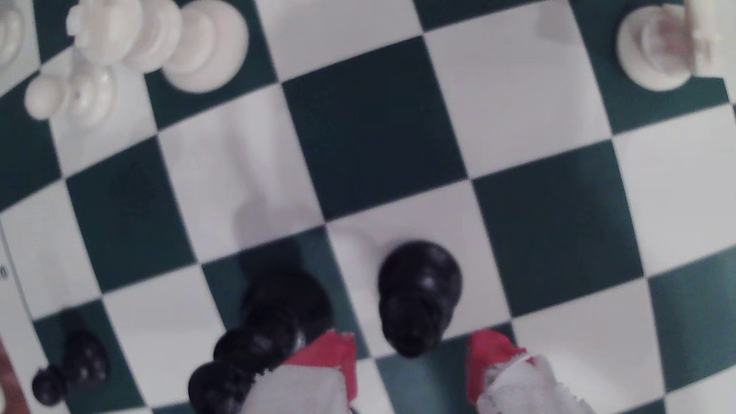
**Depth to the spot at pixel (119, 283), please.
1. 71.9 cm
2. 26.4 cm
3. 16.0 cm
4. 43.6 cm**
3.

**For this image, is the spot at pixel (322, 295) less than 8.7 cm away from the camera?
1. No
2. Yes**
1.

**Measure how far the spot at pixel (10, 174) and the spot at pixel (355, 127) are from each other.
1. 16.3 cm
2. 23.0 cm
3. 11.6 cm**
3.

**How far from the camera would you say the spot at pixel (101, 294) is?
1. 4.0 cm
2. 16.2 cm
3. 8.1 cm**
2.

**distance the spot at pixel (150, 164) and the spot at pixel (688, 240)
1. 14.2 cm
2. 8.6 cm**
1.

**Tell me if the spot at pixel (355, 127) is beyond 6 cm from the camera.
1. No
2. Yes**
2.

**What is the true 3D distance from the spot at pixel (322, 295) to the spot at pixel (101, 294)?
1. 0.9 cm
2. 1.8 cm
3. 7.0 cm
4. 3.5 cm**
3.

